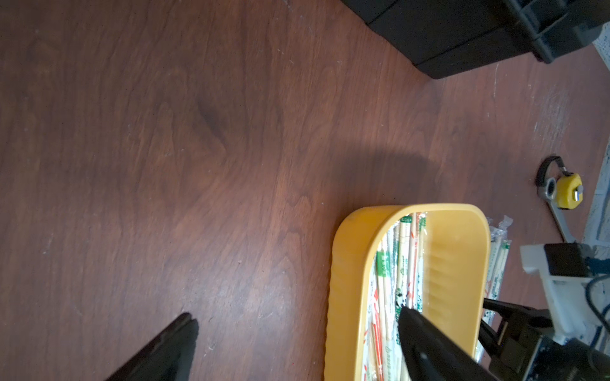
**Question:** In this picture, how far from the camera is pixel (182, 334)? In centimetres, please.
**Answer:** 7.8 centimetres

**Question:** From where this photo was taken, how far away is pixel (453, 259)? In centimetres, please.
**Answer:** 24.6 centimetres

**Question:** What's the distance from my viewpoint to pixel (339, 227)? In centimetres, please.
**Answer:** 21.1 centimetres

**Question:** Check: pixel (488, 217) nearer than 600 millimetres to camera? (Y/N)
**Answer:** Y

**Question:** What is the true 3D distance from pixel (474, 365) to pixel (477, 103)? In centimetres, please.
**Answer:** 33.3 centimetres

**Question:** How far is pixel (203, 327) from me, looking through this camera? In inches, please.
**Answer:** 6.9 inches

